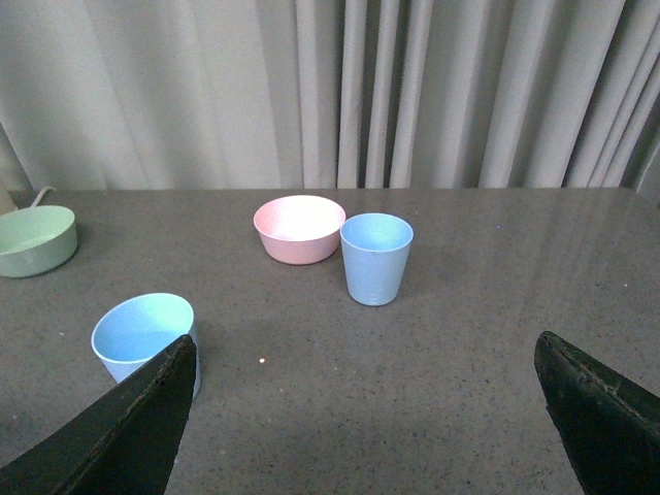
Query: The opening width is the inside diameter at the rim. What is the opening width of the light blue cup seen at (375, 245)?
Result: Approx. 71 mm.
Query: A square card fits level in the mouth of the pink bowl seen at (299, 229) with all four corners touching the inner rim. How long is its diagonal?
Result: Approx. 115 mm.
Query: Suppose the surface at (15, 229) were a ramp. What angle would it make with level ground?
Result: Approx. 59°.
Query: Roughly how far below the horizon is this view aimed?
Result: Approx. 33°.
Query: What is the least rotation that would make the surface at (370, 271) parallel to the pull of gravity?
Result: Approx. 8°.
